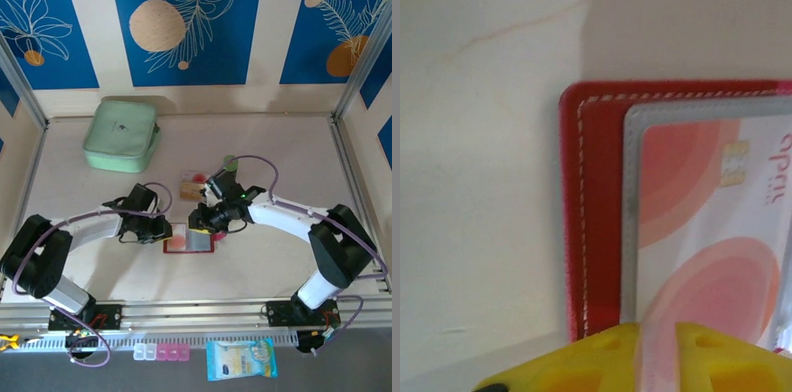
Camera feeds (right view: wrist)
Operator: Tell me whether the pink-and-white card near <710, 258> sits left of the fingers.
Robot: No
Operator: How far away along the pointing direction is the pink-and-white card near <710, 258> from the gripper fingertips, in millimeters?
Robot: 15 millimeters in the pointing direction.
